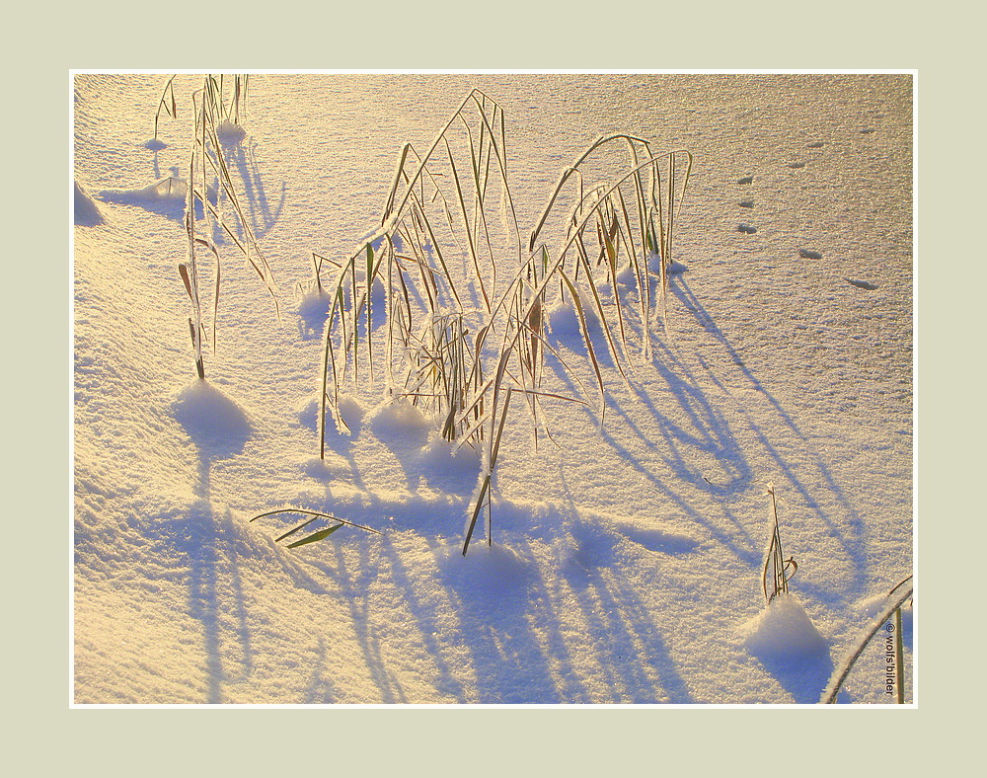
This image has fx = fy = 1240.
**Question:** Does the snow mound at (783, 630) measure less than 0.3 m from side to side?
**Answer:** Yes

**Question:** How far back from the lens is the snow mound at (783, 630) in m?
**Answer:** 2.21

